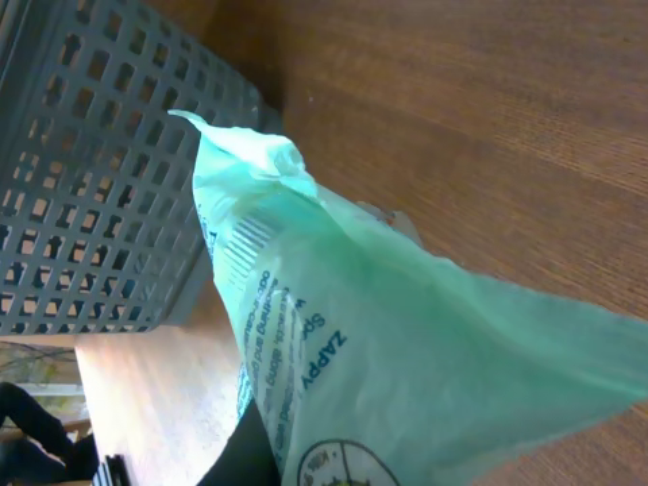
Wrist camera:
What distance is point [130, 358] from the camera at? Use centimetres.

About 68.9 cm.

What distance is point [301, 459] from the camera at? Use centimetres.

About 6.2 cm.

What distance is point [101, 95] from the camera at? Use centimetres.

About 40.1 cm.

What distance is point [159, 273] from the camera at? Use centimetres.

About 53.8 cm.

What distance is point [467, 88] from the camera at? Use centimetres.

About 36.5 cm.

